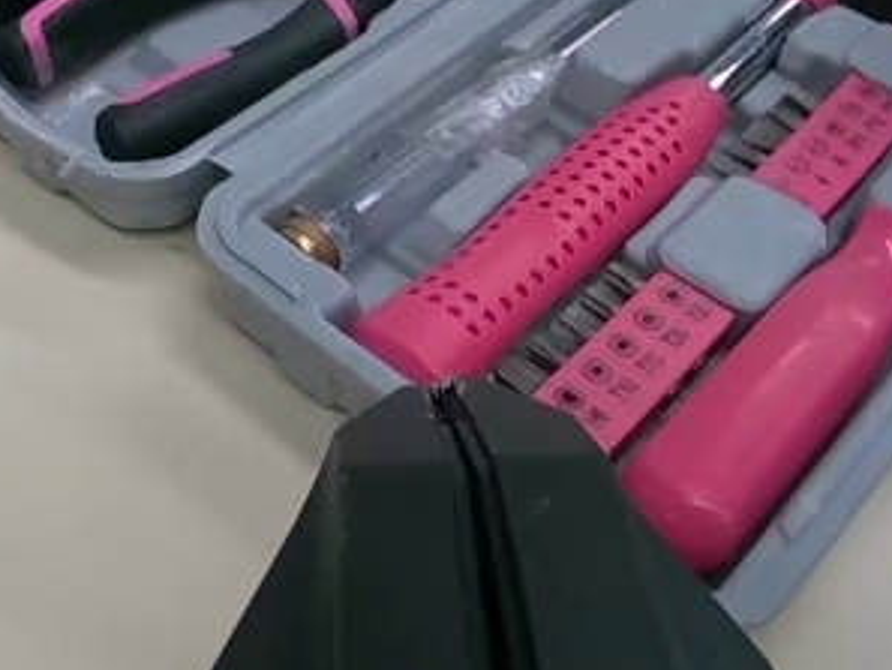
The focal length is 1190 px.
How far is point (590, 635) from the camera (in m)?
0.064
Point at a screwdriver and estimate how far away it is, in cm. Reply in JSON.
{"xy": [449, 328], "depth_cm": 19.8}
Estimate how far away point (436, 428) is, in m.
0.081
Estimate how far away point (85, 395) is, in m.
0.209
